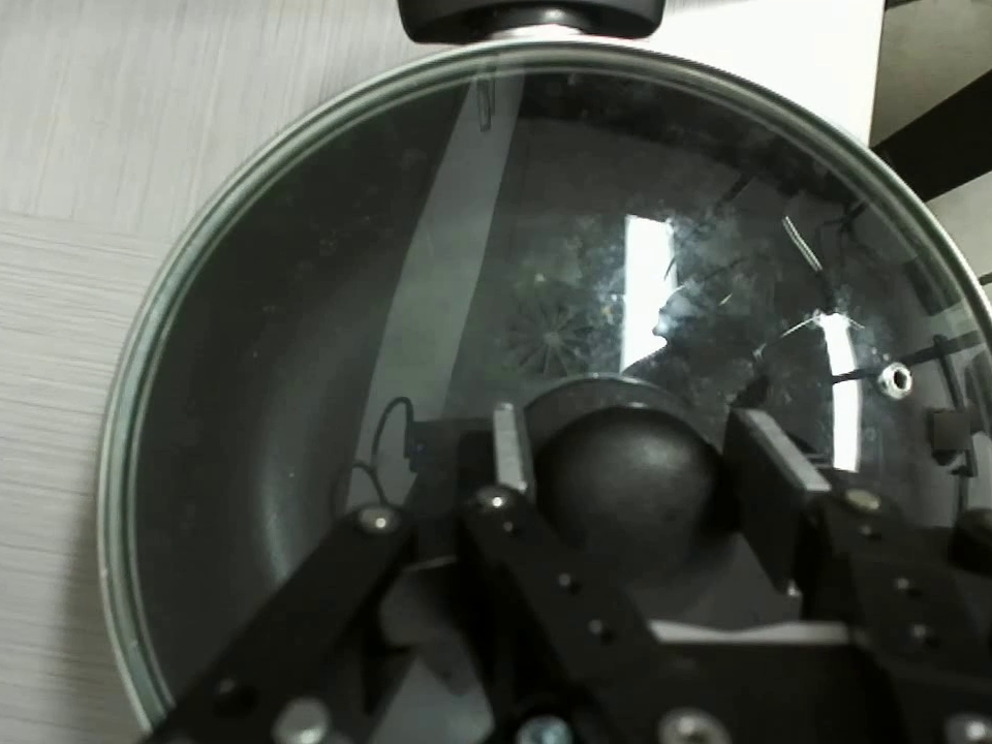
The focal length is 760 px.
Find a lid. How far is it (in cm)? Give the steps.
Position in the image: (560, 210)
Opposite edges: (108, 430), (941, 231)
Size in pixels = √((941 − 108)² + (430 − 231)²) = 856 px
Actual size ≈ 21.7 cm
Distance = focal length × actual size ÷ size in pixels = 760 × 21.7 ÷ 856 = 19.3 cm
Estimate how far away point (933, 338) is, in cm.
20.5
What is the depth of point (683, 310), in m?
0.199
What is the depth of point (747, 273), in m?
0.202
